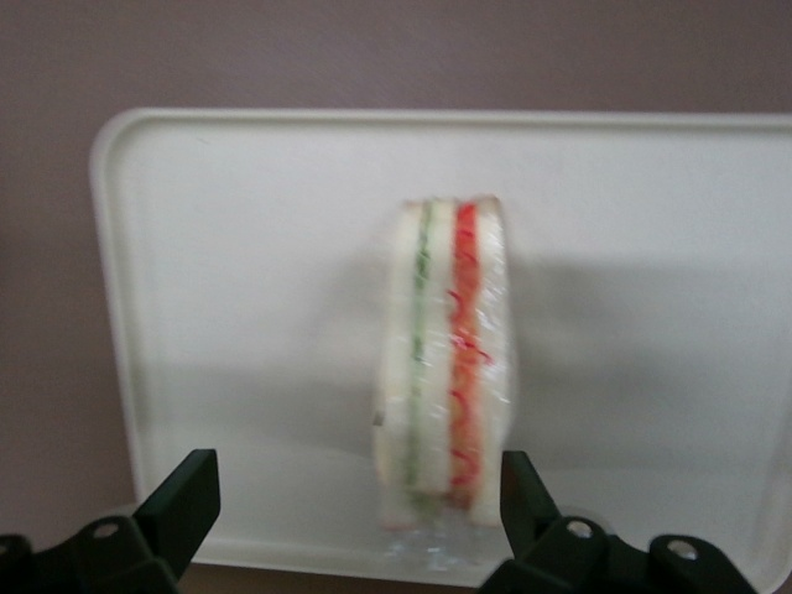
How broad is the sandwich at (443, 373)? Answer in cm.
5.2 centimetres.
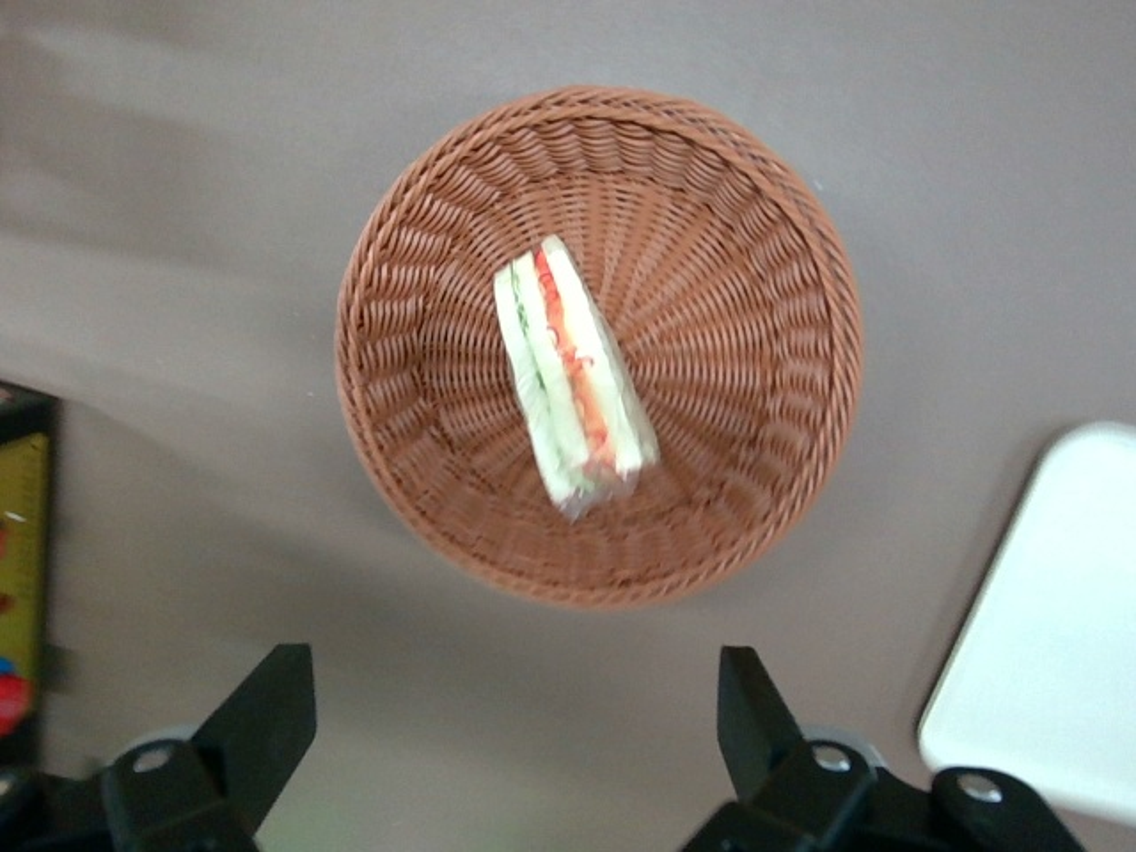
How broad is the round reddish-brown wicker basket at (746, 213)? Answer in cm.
28.6 centimetres.
